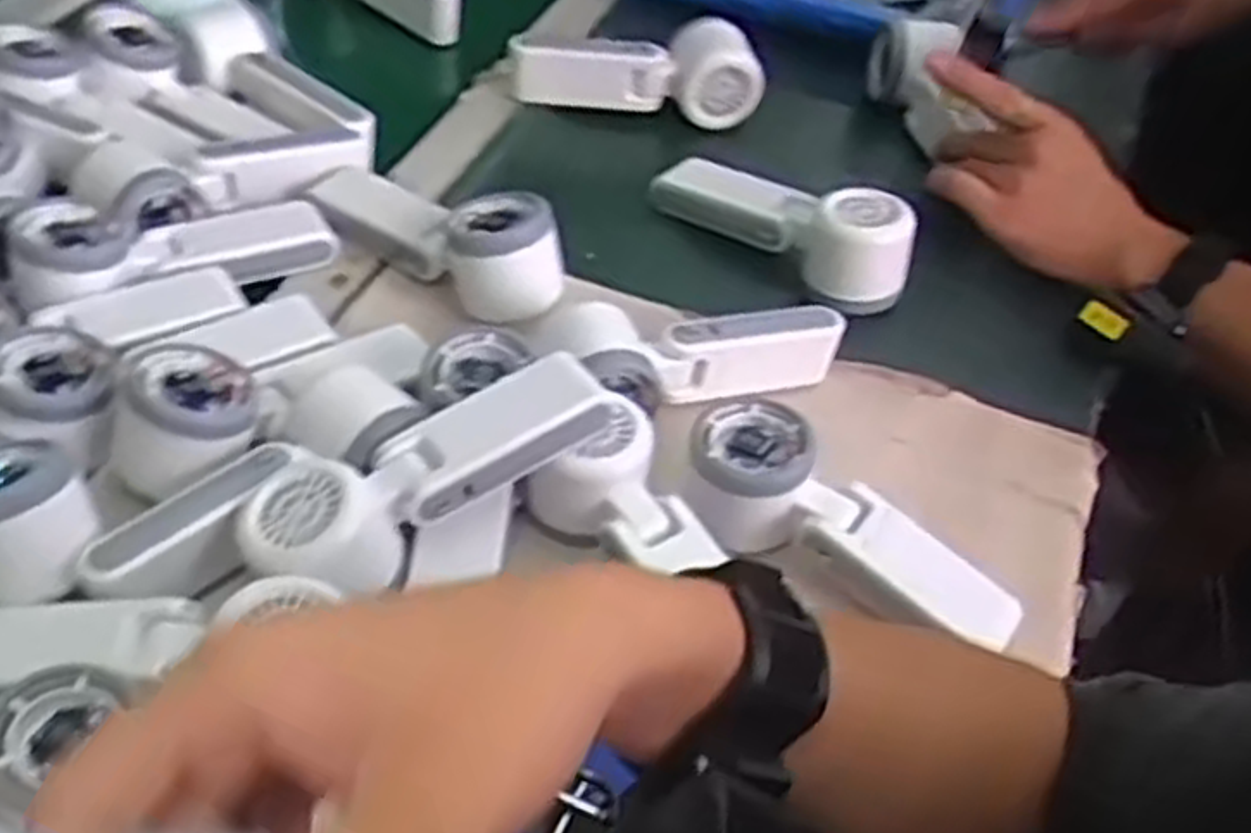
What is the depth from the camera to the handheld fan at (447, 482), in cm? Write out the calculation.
Edge pixels: (243, 561), (619, 401)
Physical size across the view ≈ 17.9 cm
Size in pixels = sqrt((619 - 243)^2 + (561 - 401)^2) = 409 px
Focal length ≈ 1210 px
Distance from the camera = focal length * physical size / size in pixels = 1210 * 17.9 / 409 = 53.0 cm
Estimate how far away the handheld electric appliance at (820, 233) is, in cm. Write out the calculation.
Edge pixels: (649, 200), (914, 248)
Physical size across the view ≈ 16.7 cm
Size in pixels = sqrt((914 - 649)^2 + (248 - 200)^2) = 269 px
Distance from the camera = focal length * physical size / size in pixels = 1210 * 16.7 / 269 = 75.1 cm
